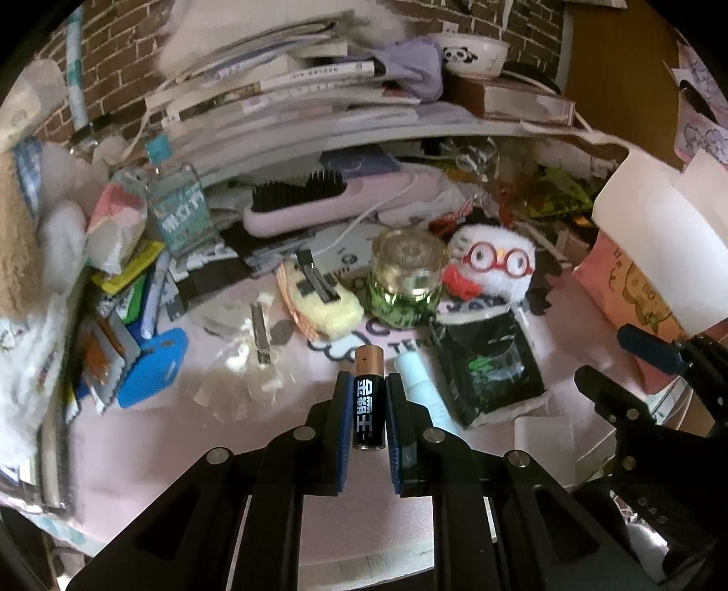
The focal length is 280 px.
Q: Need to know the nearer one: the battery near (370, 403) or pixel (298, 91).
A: The battery near (370, 403).
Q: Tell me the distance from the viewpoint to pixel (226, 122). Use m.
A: Roughly 0.20 meters.
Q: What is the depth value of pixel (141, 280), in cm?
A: Roughly 18 centimeters.
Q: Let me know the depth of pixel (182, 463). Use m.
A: Roughly 0.11 meters.
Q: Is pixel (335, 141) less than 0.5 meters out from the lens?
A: Yes.
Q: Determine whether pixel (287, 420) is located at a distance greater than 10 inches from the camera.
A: No.
